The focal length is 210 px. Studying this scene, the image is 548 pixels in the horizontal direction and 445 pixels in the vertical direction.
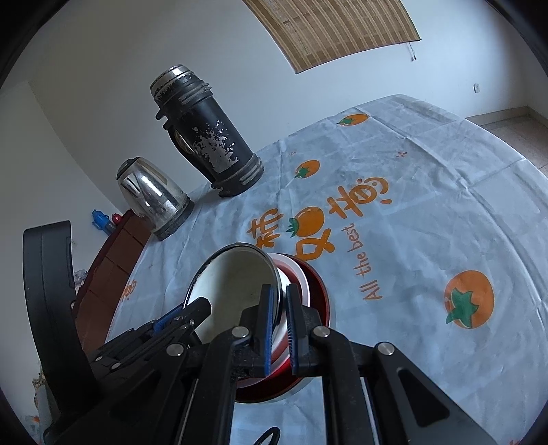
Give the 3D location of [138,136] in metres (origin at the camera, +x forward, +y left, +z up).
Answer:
(1.567, 1.345, 0.971)

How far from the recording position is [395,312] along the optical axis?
153 mm

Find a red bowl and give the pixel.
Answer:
[318,308]

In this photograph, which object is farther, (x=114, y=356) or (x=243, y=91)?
(x=243, y=91)

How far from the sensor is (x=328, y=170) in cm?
35.1

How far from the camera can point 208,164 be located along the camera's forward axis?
1.415 ft

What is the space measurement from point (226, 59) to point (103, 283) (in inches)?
86.98

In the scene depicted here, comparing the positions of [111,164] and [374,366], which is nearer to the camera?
[374,366]

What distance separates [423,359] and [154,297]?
1.490 feet

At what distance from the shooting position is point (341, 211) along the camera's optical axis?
0.887 ft

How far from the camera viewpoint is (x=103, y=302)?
138.7cm

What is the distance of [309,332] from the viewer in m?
0.081

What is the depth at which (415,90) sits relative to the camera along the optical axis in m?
1.167

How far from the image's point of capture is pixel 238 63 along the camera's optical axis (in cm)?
118.7

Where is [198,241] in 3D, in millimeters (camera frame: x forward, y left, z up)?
(425, 163, -13)

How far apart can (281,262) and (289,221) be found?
162 mm

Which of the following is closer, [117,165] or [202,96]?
[202,96]

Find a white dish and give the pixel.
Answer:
(301, 284)

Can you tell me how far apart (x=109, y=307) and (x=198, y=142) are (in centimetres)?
194.3
